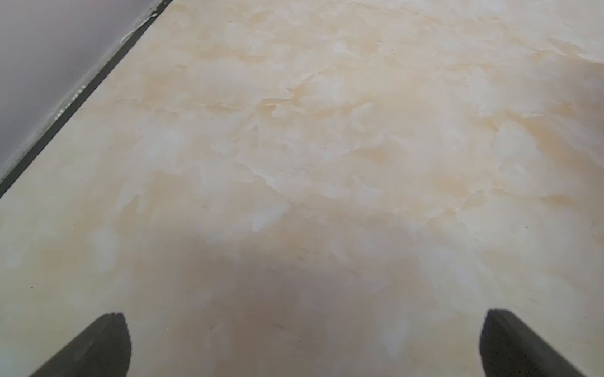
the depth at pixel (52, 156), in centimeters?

Roughly 23.2 centimeters

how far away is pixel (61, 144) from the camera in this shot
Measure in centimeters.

Roughly 23.7 centimeters

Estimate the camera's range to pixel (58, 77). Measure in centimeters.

Roughly 28.9 centimeters

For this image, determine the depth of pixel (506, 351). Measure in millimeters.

Roughly 95 millimeters

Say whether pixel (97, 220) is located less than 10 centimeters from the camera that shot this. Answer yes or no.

No

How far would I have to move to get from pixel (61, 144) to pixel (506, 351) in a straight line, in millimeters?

Roughly 254 millimeters

